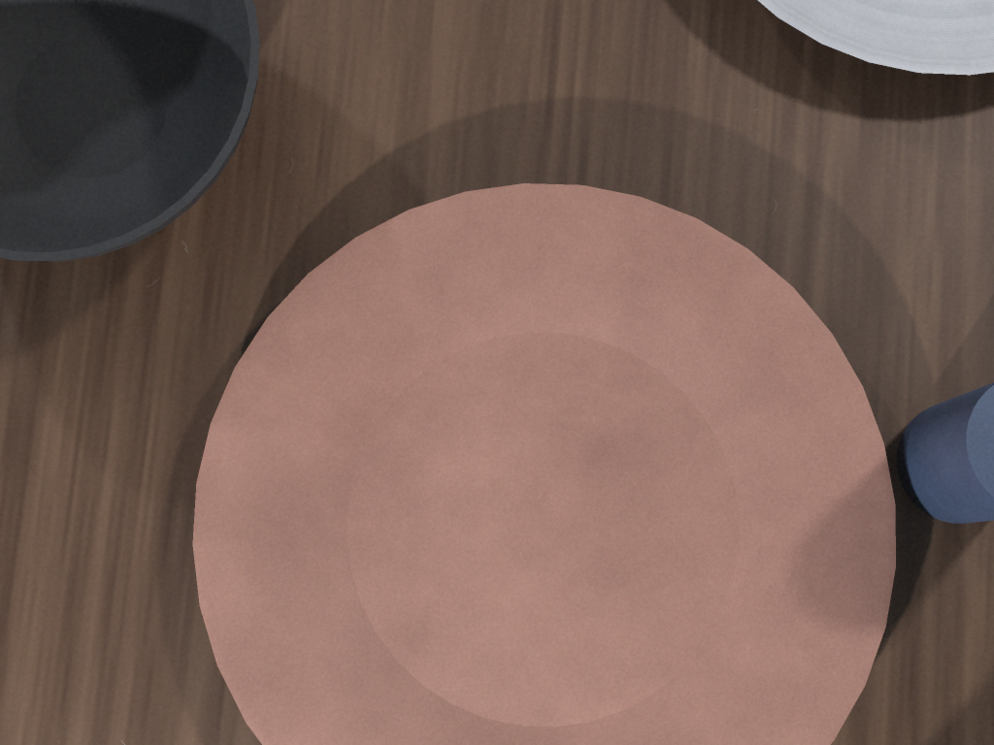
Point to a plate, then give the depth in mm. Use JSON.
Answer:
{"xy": [545, 490], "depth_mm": 502}

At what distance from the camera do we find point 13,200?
509mm

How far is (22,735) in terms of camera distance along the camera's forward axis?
494 millimetres

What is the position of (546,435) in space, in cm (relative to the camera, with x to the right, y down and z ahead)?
(1.8, 2.3, 50.5)

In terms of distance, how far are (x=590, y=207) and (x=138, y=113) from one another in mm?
173

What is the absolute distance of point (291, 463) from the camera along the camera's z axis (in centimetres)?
49.6

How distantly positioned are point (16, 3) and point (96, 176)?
71mm

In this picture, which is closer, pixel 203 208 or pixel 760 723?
pixel 760 723

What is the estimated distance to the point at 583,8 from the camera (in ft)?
1.745

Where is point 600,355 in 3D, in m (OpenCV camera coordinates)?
(0.038, -0.006, 0.509)

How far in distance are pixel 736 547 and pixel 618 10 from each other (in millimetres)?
207

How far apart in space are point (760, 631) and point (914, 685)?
60mm

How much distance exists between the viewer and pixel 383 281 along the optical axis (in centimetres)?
50.2

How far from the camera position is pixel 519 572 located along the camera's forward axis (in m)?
0.498

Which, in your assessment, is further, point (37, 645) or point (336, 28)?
point (336, 28)

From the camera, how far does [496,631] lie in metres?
0.495

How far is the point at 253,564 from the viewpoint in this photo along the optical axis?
488mm
